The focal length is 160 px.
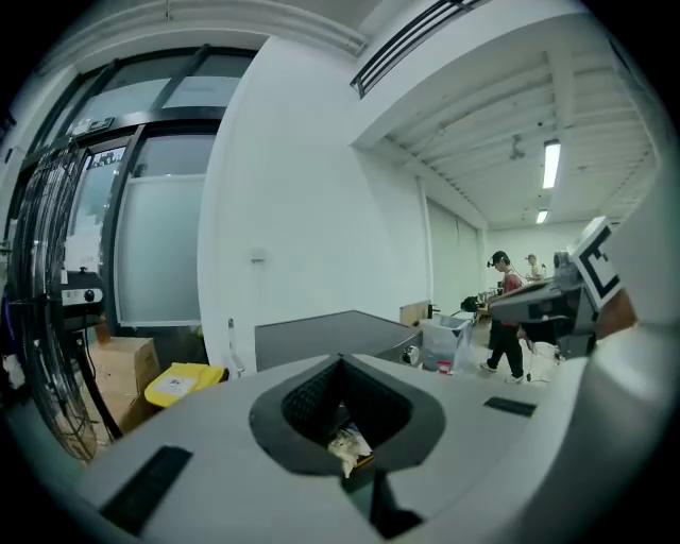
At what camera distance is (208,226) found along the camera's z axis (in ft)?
2.669

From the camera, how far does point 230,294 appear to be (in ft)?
2.908

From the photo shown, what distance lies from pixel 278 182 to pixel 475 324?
4762 millimetres

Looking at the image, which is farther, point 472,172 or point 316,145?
point 472,172

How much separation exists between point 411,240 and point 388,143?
1215mm

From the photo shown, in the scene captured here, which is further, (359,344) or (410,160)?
(410,160)

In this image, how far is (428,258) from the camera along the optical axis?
194.1 centimetres

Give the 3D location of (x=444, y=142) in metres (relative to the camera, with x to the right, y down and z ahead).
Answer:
(1.335, -1.644, 1.449)

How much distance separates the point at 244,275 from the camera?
3.076 ft

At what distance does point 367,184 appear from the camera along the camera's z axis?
146.4cm

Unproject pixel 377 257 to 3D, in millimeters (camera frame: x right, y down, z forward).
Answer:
(380, -157, 1497)

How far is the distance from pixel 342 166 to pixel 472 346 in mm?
3473

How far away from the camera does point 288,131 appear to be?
1.059m

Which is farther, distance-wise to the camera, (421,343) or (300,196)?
(300,196)

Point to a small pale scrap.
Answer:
(347, 447)

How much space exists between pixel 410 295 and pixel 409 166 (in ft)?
5.635

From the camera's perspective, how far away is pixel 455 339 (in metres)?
1.295

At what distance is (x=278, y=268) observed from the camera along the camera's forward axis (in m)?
1.047
